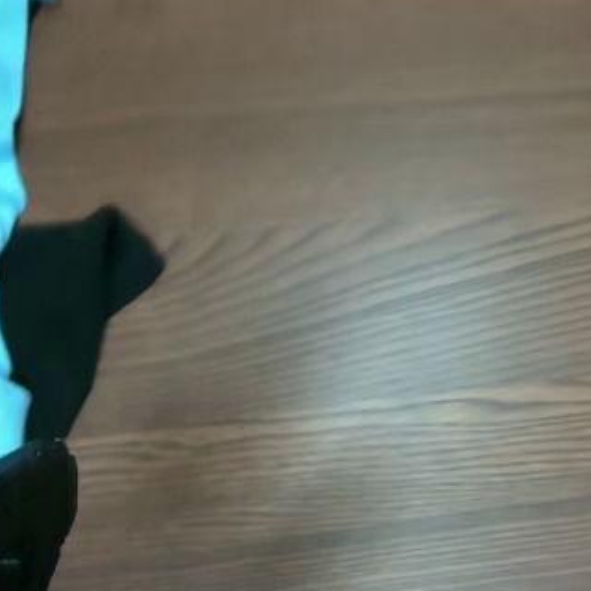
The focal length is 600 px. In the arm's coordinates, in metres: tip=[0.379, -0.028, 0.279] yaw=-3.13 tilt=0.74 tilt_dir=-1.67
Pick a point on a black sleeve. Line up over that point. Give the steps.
Black sleeve: at (69, 303)
Going straight down, the gripper lands at: (316, 443)
Gap right in the picture ≈ -0.150 m
Gap up in the picture ≈ 0.079 m
Picture right, in the arm's axes = (cos(yaw), sin(yaw)) = (cos(-3.13), sin(-3.13)) = (-1.000, -0.012)
Picture up, in the arm's axes = (-sin(yaw), cos(yaw)) = (0.012, -1.000)
Move = gap right * picture right + gap up * picture up = -0.150 * (-1.000, -0.012) + 0.079 * (0.012, -1.000) = (0.151, -0.077) m
New position = tip + move = (0.379, -0.028) + (0.151, -0.077) = (0.530, -0.105) m
Distance to move = sqrt(0.151^2 + (-0.077)^2) = 0.169 m
Lined up to begin with (within 0.02 m)? 0.169 >= 0.02, so no
